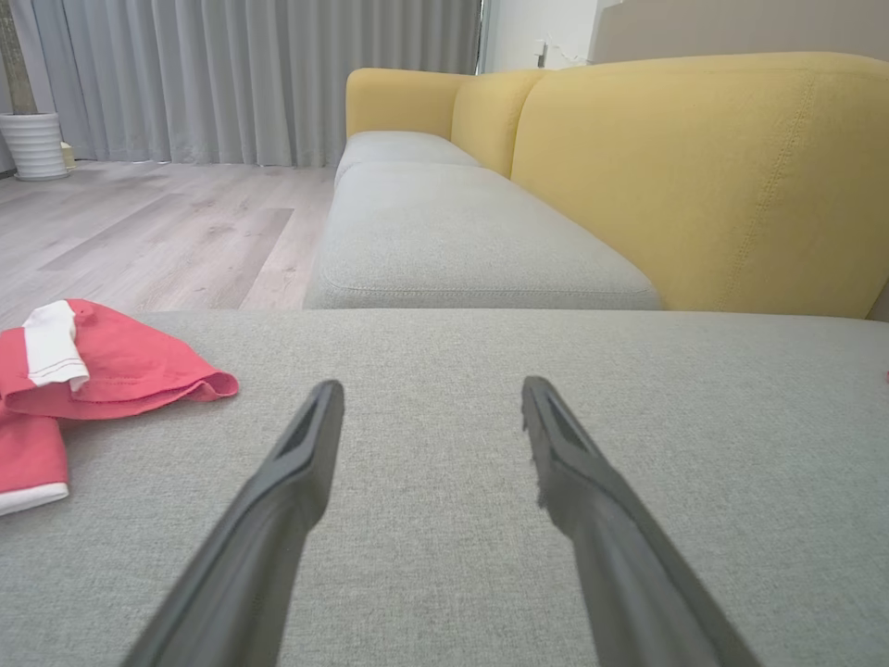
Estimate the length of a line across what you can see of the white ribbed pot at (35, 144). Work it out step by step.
Physical span ≈ 29.1 cm
Endpoints: (9, 149), (60, 140)
Span in the image = sqrt((60 - 9)^2 + (149 - 140)^2) = 52 px
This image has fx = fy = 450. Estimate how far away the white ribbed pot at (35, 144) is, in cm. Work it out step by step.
Depth = focal length * physical span / span in the image = 450 * 29.1 / 52 = 251.8 cm
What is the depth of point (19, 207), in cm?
214.0
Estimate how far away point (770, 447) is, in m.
0.302
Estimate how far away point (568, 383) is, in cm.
35.6
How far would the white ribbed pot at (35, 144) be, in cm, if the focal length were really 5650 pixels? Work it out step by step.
Depth = focal length * physical span / span in the image = 5650 * 29.1 / 52 = 3161.8 cm
